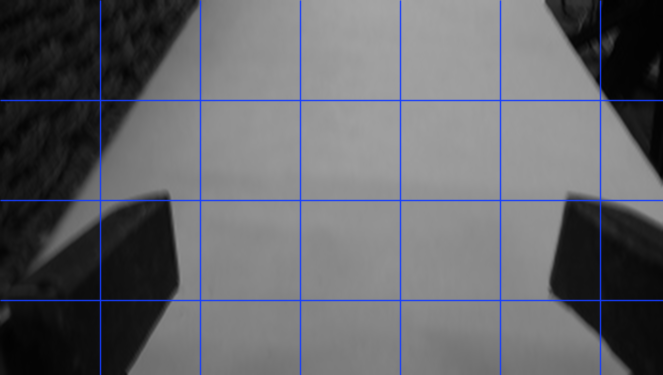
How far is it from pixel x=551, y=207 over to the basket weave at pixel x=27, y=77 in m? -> 0.208
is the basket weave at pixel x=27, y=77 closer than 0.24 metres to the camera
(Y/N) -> Y
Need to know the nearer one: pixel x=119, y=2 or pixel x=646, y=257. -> pixel x=646, y=257
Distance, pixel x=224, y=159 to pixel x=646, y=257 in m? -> 0.159
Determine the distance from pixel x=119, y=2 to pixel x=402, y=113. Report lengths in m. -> 0.148
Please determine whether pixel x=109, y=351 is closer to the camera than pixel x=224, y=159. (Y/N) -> Y
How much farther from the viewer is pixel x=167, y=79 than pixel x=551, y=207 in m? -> 0.057
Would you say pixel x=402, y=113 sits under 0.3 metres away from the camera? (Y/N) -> Y
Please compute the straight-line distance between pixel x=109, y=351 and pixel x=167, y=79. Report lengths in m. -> 0.197
